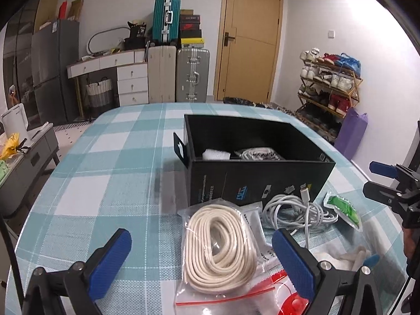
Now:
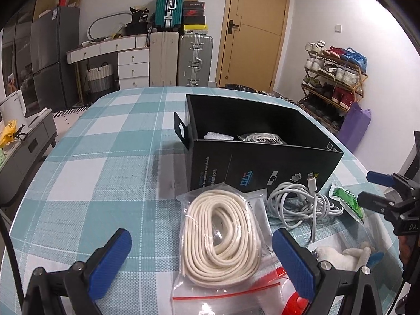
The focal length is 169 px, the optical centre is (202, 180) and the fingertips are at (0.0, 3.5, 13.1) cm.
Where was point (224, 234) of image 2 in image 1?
[222, 244]
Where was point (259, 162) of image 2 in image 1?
[253, 177]
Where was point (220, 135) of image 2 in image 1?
[217, 152]
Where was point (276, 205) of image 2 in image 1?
[271, 216]
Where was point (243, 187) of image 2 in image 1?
[239, 201]
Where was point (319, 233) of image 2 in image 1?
[314, 241]
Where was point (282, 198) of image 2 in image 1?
[276, 210]
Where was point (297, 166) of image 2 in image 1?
[290, 179]
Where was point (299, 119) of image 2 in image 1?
[293, 133]
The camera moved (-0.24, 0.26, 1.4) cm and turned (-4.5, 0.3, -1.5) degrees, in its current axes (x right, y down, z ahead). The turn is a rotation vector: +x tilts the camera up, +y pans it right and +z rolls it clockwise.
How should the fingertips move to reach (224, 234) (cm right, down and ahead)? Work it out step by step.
Same point in image 1: (222, 244)
Lens distortion: small
With the camera's turn undone = (222, 244) rotated by (4.5, -0.3, 1.5) degrees = (219, 230)
Shift in x = 219 - 224 = -5 px, too small to triangulate
Depth: about 12.6 cm
Right of the camera: about 1.7 cm
Down from the camera: about 4.2 cm
From the fingertips = (right, down, depth) - fingertips = (1.7, 4.2, 12.6) - (0.0, 3.5, 13.1) = (1.7, 0.7, -0.5) cm
Would closing now pinch that exact spot? yes
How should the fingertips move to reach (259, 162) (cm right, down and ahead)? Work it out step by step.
Same point in image 1: (253, 177)
Lens distortion: small
With the camera's turn undone = (253, 177) rotated by (4.5, -0.3, 1.5) degrees = (252, 165)
Shift in x = 252 - 259 = -7 px, too small to triangulate
Depth: about 14.2 cm
Right of the camera: about 5.0 cm
Down from the camera: about -1.7 cm
From the fingertips = (right, down, depth) - fingertips = (5.0, -1.7, 14.2) - (0.0, 3.5, 13.1) = (5.0, -5.2, 1.1) cm
Would closing now pinch that exact spot? no
